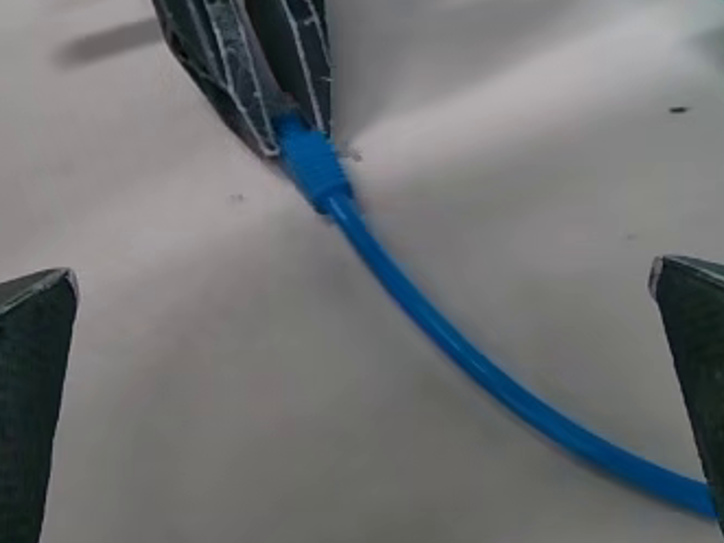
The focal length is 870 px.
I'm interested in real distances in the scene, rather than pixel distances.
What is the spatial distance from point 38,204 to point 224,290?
0.05 metres

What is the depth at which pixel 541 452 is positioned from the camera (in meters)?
0.14

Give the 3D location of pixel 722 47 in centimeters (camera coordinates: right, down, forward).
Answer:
(8.3, -5.2, 20.4)

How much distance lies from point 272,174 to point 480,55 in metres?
0.06

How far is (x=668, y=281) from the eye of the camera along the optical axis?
10.2 cm

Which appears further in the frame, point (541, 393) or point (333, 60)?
point (333, 60)

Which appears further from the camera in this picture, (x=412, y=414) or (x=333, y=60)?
(x=333, y=60)

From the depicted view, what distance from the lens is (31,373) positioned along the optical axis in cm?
8.5

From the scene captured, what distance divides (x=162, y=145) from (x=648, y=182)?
0.337 feet

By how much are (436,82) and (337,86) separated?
2.3 centimetres

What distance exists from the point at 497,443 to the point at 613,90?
94 millimetres

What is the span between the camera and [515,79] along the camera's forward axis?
7.83 inches

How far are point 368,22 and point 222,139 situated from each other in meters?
0.05

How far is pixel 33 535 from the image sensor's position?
3.41 inches

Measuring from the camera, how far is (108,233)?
0.570ft

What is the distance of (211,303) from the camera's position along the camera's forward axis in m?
0.16

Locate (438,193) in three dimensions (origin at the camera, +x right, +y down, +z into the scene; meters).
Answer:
(0.015, -0.016, 0.177)

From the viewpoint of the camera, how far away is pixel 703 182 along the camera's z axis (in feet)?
0.58

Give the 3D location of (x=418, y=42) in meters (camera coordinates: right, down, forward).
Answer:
(0.014, -0.056, 0.208)

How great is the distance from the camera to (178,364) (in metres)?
0.15
